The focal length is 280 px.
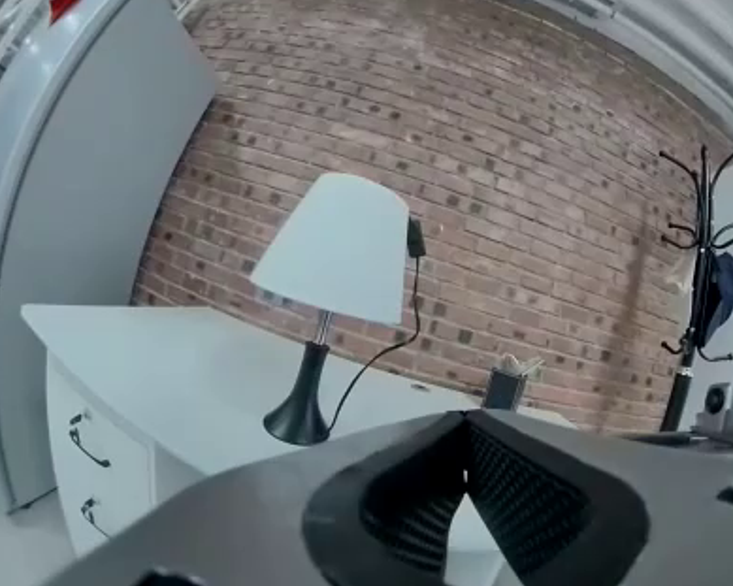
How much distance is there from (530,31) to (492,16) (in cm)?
18.4

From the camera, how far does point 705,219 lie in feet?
1.416

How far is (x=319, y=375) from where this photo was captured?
0.427 m

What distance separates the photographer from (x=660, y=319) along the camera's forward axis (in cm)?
72.7

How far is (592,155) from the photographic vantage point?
0.778 metres

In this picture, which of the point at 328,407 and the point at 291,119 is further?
the point at 291,119

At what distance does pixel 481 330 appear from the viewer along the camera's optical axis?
2.758ft

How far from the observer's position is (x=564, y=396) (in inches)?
31.24

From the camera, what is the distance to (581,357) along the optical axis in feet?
2.577

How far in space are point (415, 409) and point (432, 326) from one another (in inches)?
12.02

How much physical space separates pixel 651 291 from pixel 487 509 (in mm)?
1217

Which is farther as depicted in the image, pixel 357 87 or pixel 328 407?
pixel 357 87

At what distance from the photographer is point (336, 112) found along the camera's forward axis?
923 mm

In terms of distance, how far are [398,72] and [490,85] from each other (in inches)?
13.97

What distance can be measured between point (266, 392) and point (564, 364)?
2.887 ft

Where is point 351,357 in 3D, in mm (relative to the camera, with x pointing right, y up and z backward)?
(-50, -197, -900)

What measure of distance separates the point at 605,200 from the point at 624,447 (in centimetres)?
113.9

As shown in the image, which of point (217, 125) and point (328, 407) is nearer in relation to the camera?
point (328, 407)

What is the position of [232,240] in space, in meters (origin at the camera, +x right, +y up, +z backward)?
(-0.452, 0.168, -0.964)

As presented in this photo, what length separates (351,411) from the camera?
550mm

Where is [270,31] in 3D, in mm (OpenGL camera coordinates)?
(-496, 1085, -982)
